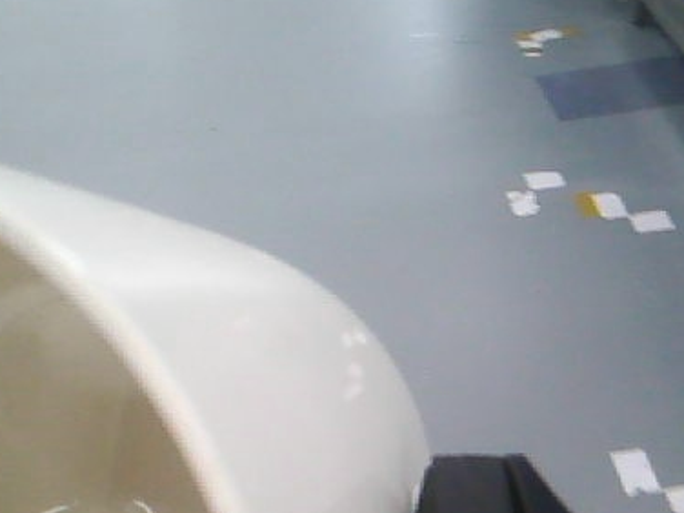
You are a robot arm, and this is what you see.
more distant: the spot at [613, 221] or the spot at [128, 66]:
the spot at [128, 66]
the spot at [206, 31] z-depth:
7.3 ft
distance the spot at [421, 302] to the spot at [115, 97]:
3.1 ft
